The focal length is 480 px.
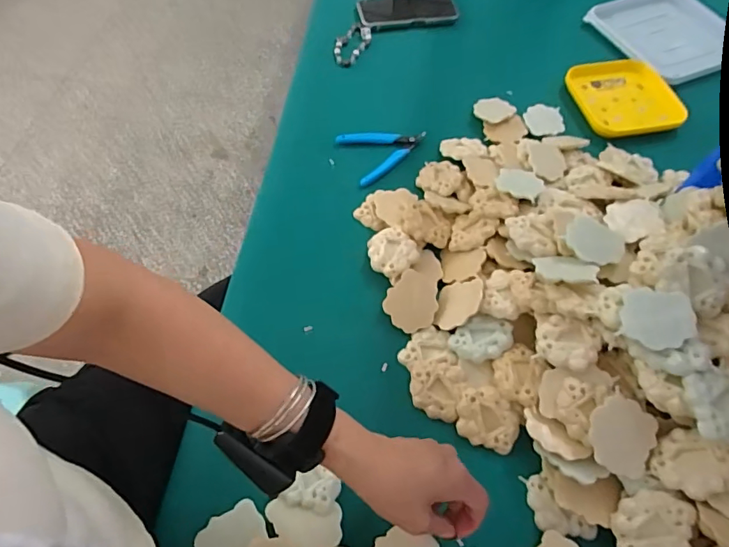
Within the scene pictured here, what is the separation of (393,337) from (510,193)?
0.743ft

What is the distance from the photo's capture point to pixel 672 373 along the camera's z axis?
16.12 inches

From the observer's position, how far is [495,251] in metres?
0.544

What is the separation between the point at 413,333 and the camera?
0.529m

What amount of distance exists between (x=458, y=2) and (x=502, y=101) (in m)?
0.250

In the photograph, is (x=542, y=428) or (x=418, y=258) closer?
(x=542, y=428)

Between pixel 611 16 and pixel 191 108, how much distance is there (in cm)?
141.0

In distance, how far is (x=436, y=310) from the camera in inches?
21.11

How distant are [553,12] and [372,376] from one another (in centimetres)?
71.8

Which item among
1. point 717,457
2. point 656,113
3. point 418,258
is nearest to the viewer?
point 717,457

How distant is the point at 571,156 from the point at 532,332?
0.921 ft

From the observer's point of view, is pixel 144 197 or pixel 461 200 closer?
pixel 461 200

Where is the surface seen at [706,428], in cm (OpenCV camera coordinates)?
(27.3, 12.3, 38.5)

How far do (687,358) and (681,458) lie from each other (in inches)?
3.36

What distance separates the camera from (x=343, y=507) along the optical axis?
17.19 inches

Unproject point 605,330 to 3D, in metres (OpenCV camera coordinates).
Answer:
(0.227, 0.054, 0.456)

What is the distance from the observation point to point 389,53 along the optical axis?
0.789 m

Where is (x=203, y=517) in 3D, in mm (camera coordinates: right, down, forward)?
(-141, 213, 423)

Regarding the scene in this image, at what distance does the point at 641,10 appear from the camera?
852 mm

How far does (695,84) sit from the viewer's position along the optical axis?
0.756 meters

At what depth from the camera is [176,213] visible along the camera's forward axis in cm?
151.0

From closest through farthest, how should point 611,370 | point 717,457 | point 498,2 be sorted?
point 717,457 < point 611,370 < point 498,2

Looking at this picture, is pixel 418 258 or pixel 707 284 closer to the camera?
pixel 707 284
